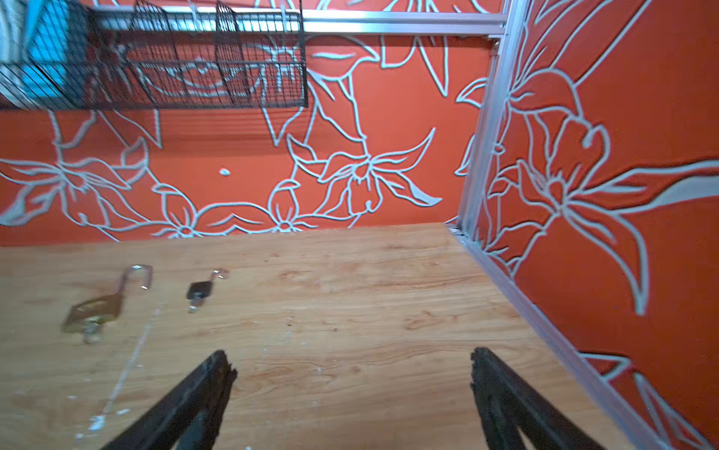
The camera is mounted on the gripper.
Can you estimate how far the point at <645, 354> is from the point at <54, 222>?
1: 214.6 cm 2: 106.2 cm 3: 52.5 cm 4: 26.0 cm

2: 106.2 cm

What distance separates the point at <583, 140> from the camera?
1: 16.6 cm 2: 7.6 cm 3: 36.5 cm 4: 80.0 cm

3: 36.5 cm

Please report the distance between the lens and the point at <406, 166>.
1: 224.1 cm 2: 59.2 cm 3: 143.8 cm 4: 92.3 cm

2: 59.2 cm

Give me the depth of the point at <322, 95>.
1: 105.6 cm 2: 24.8 cm 3: 51.1 cm 4: 218.0 cm

3: 51.1 cm

How far apart are the point at <322, 95> and the point at <583, 140> in real space, point to point?
1: 23.3 cm 2: 43.9 cm

2: 43.9 cm

The point at <406, 166> is how far from the point at <297, 24>?
1: 17.7 cm 2: 122.4 cm 3: 64.2 cm 4: 33.7 cm

4: 33.7 cm

